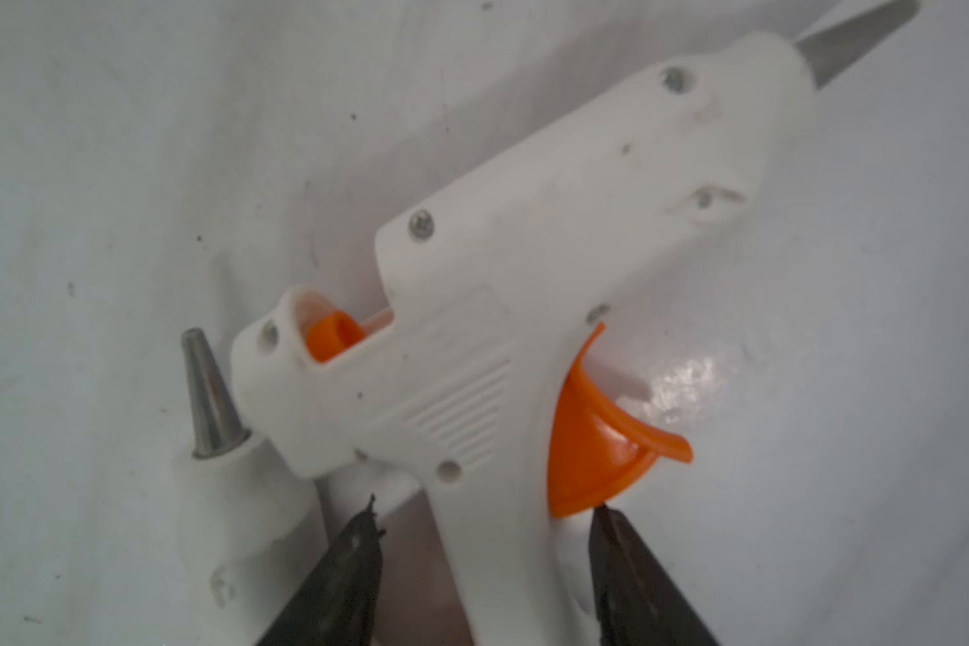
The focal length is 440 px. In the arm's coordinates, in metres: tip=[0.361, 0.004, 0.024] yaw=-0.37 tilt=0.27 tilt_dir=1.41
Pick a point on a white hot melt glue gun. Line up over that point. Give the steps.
White hot melt glue gun: at (556, 246)
Spot straight below the gripper: (490, 535)
Error right in the picture ~ 0.011 m
Error up in the picture ~ 0.060 m
Picture right, in the arm's axes = (cos(yaw), sin(yaw)) = (cos(-0.37), sin(-0.37)) = (0.932, -0.362)
Picture up, in the arm's axes = (-sin(yaw), cos(yaw)) = (0.362, 0.932)
Move = error right * picture right + error up * picture up = 0.011 * (0.932, -0.362) + 0.060 * (0.362, 0.932) = (0.032, 0.052) m
New position = tip + move = (0.361, 0.004) + (0.032, 0.052) = (0.393, 0.056) m
Distance to move = sqrt(0.032**2 + 0.052**2) = 0.061 m
Lined up before the move (within 0.02 m)? 0.061 >= 0.02, so no
